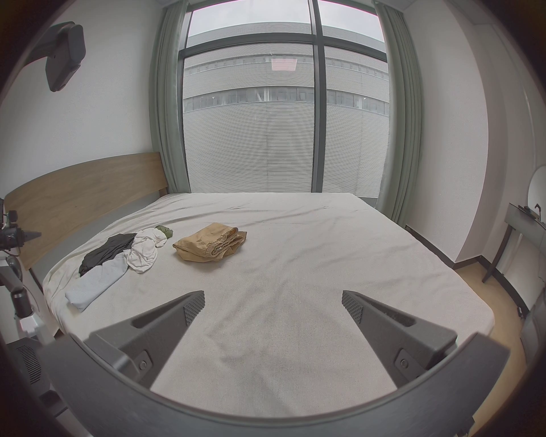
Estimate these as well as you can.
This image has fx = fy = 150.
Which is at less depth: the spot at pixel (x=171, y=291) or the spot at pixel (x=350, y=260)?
The spot at pixel (x=171, y=291).
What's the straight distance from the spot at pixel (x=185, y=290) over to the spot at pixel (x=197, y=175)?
1399 mm.
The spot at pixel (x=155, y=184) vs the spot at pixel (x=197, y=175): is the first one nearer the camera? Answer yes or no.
Yes.
